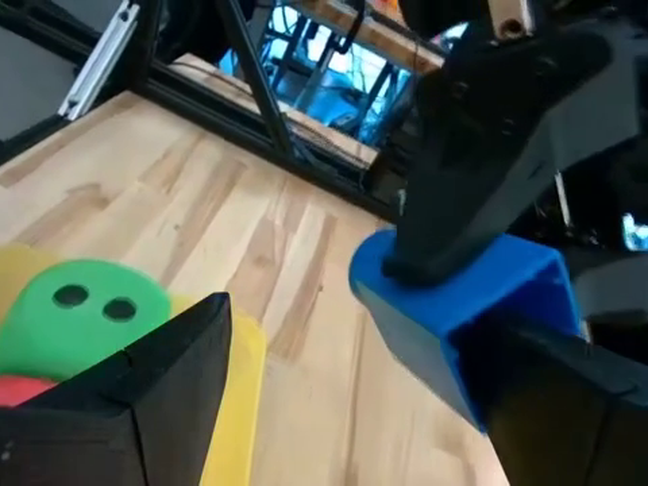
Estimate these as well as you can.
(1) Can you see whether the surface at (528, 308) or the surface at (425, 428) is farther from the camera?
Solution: The surface at (425, 428).
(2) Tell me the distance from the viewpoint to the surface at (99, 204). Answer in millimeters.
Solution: About 407 millimetres.
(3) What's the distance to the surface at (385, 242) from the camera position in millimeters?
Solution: About 123 millimetres.
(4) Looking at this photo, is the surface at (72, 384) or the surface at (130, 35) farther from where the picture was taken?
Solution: The surface at (130, 35).
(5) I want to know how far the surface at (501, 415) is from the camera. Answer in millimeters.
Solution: About 94 millimetres.
